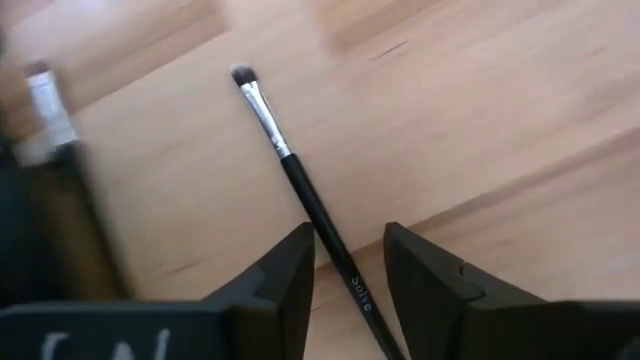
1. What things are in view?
Two brushes, a blurry dark object, a wooden surface, black gripper fingers
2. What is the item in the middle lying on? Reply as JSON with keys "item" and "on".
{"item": "thin black brush", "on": "wooden surface"}
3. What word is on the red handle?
The handle is black; it says "Solve".
4. For this image, determine the depth of pixel (312, 154). No need to be exact. Say it as you would aloud.
Eleven centimetres.
5. What is the distance between the camera and the thin dark brush at (300, 191)? No need to be exact. Say it as you would aloud.
Eleven centimetres.
6. In this photo, does pixel (602, 261) lie less than 4.3 centimetres from the point the shot was taken from? Write 1 for yes and 0 for no.
0
